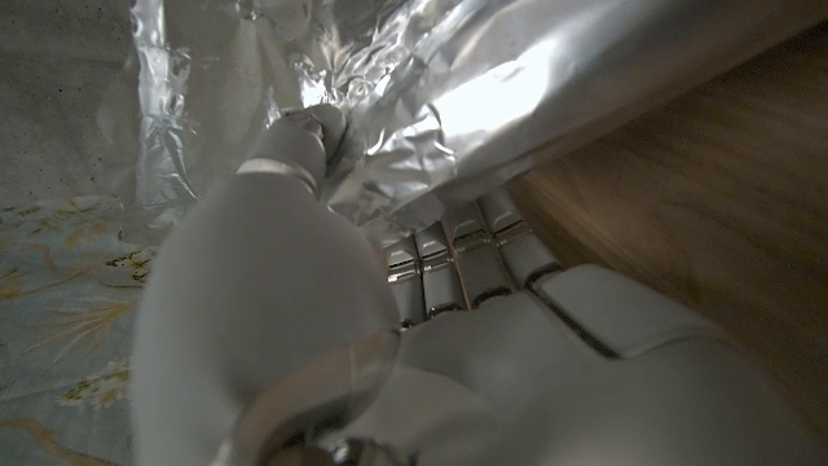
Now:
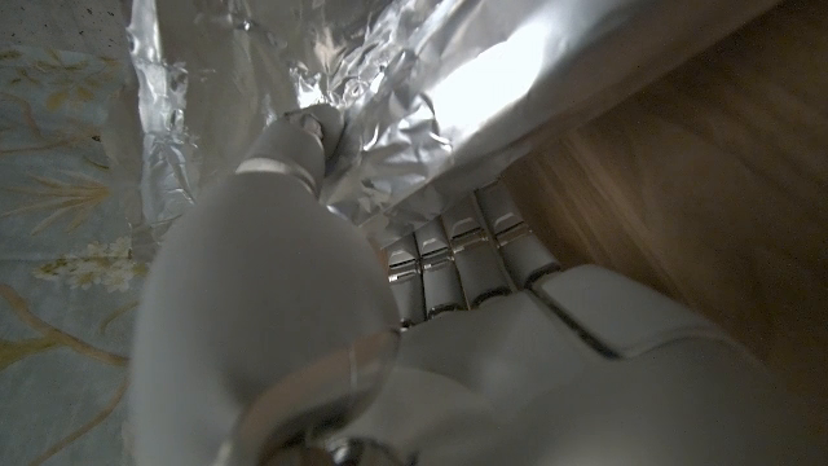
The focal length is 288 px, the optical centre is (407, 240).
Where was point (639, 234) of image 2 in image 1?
[590, 222]
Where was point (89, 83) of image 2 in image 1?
[101, 217]
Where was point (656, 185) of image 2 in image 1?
[590, 182]
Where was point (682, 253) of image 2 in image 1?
[623, 226]
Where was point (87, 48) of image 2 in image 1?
[96, 189]
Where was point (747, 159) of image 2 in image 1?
[638, 149]
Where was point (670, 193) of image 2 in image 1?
[601, 185]
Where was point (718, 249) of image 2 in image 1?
[644, 215]
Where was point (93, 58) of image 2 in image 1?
[104, 196]
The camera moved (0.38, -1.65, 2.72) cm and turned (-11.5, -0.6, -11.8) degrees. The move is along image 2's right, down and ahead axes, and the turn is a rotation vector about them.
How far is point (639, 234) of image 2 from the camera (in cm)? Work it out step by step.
Same point in image 1: (590, 222)
Lens distortion: small
Without the rotation = (590, 222) rotated by (11.5, 0.6, 11.8) degrees = (604, 202)
Shift in x = 604 - 639 = -35 px
Pixels from centre = 604 - 407 = 197 px
Depth = (focal length × move right - pixels from centre × move ahead) / shift = (288 × 0.38 - 197 × 2.72) / (-35) = (109.44 - 535.84) / (-35) = -426.4 / (-35) = 12.2 cm
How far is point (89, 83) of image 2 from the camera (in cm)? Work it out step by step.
Same point in image 1: (101, 217)
Lens distortion: small, but non-square pixels can throw off triangulation
Depth ≈ 50.8 cm
